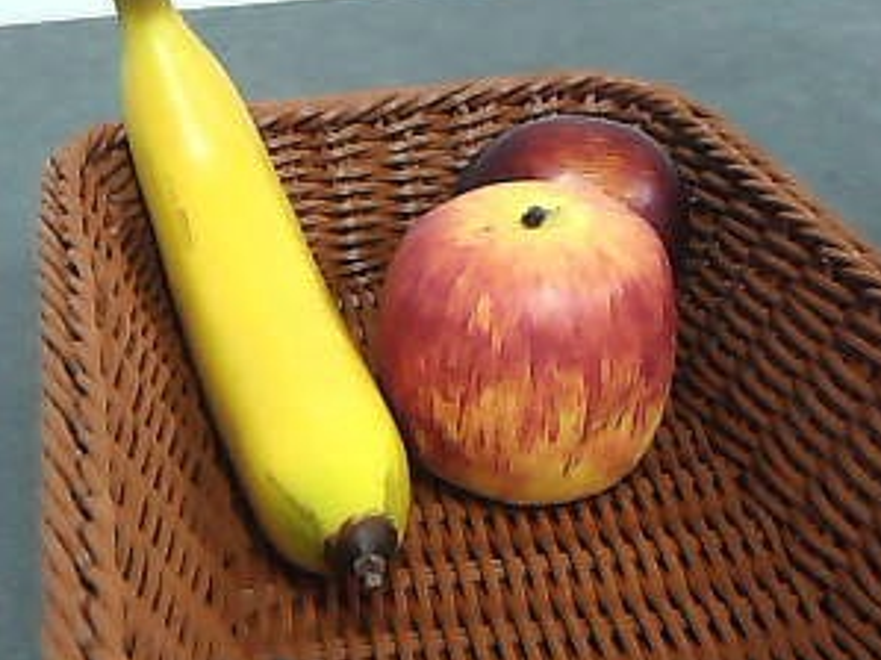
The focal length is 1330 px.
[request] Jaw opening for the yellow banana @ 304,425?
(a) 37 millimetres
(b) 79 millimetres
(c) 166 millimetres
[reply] a
